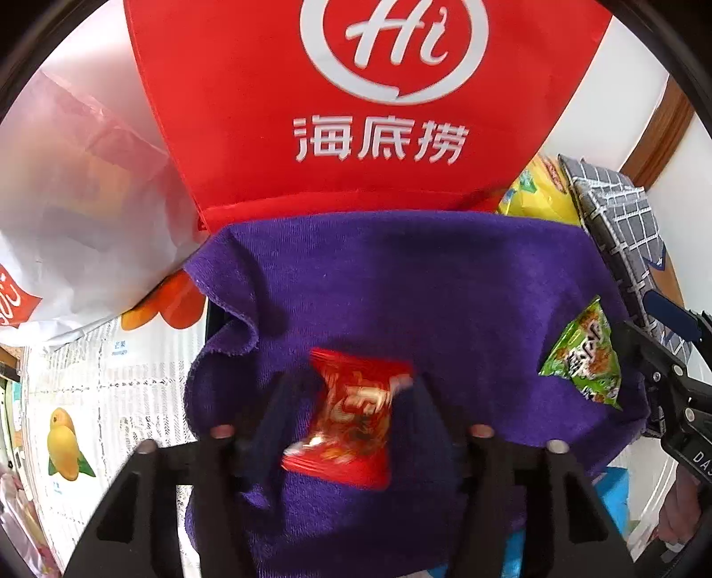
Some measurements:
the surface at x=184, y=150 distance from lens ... 10.3 centimetres
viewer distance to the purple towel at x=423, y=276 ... 18.8 centimetres
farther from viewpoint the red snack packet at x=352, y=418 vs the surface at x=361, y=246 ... The surface at x=361, y=246
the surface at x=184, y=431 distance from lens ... 13.5 centimetres
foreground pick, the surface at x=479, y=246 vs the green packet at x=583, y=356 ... The green packet at x=583, y=356
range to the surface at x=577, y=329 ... 14.4 centimetres
